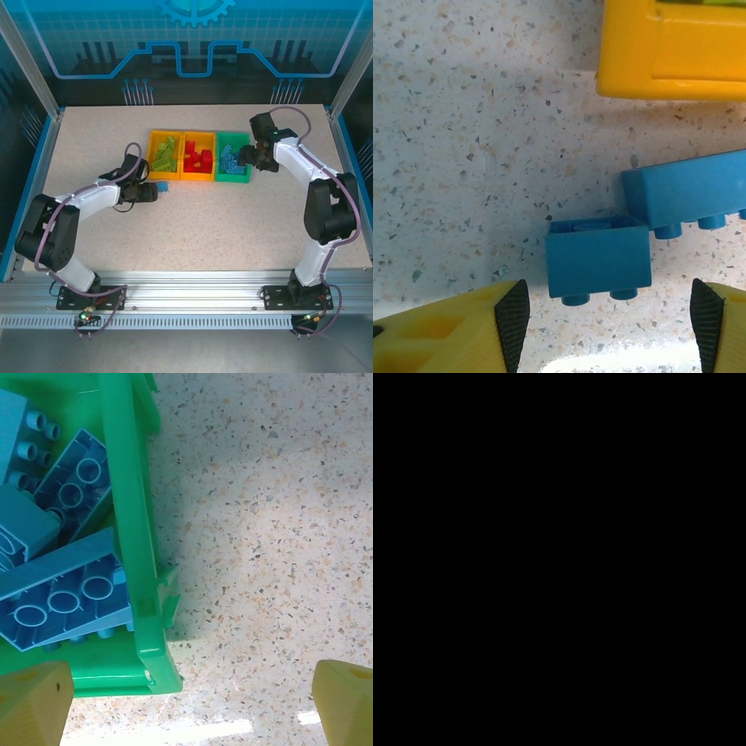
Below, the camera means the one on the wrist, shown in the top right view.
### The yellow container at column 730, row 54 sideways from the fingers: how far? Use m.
Right: 0.034 m

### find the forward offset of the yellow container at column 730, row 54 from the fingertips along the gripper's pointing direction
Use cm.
2.8 cm

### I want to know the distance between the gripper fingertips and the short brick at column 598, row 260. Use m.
0.012 m

